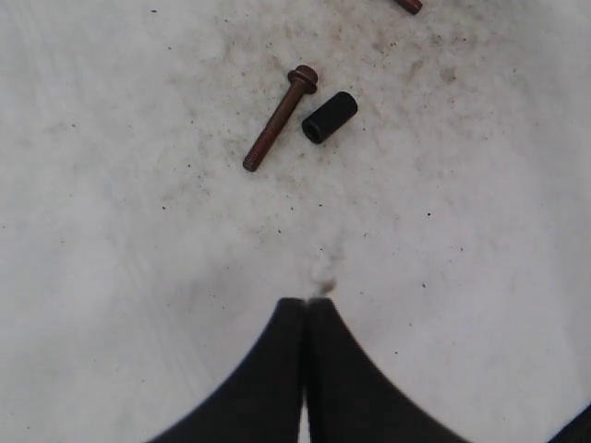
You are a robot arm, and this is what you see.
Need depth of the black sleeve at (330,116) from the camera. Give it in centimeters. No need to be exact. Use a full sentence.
Relative to the camera, the black sleeve at (330,116) sits at a depth of 28 centimeters.
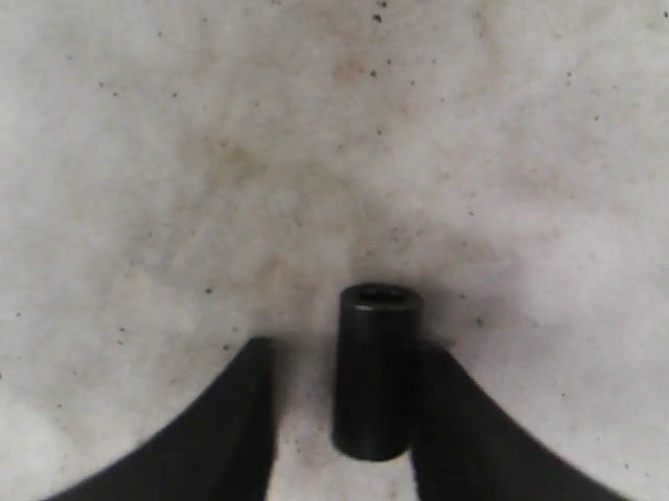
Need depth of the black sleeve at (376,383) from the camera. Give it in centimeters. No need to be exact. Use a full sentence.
Relative to the camera, the black sleeve at (376,383) sits at a depth of 11 centimeters.
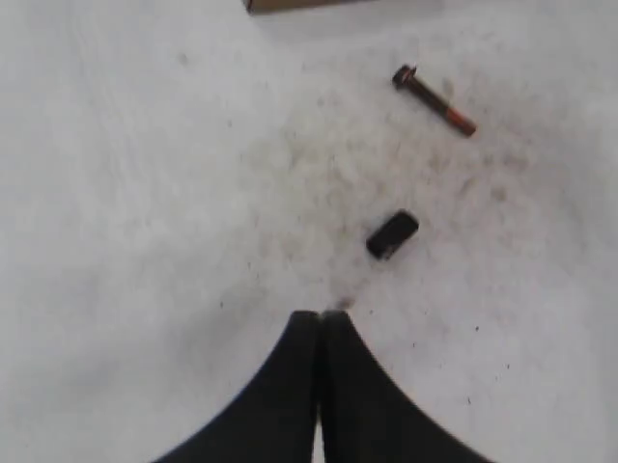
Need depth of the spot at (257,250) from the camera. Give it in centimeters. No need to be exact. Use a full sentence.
Relative to the camera, the spot at (257,250) sits at a depth of 29 centimeters.
